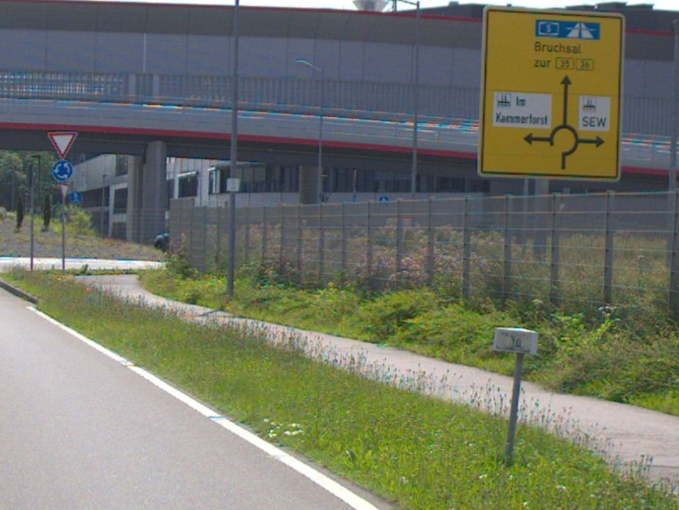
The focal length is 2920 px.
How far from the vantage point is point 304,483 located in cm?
1708

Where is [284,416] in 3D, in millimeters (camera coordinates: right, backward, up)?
(-421, -22082, -1212)

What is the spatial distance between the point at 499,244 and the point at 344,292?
912 cm

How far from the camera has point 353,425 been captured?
66.7ft

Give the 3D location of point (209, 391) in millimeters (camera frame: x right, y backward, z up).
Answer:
(-1159, -25911, -1198)

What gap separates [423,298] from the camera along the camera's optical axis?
40188 mm

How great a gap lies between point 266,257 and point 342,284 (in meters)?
11.0

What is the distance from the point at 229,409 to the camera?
23653 mm

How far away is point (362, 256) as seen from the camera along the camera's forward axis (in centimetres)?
5053

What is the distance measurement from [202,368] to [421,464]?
39.0 feet

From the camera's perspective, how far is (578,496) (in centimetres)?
1526

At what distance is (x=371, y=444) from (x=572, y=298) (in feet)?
53.7

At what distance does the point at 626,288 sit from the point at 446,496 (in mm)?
17257

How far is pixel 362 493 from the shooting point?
16.4m

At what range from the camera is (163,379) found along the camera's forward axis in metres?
28.5

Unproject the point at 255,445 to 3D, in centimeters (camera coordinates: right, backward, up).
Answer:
(-57, -1990, -129)

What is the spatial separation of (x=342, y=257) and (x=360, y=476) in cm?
3510

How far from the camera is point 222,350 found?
31.2m
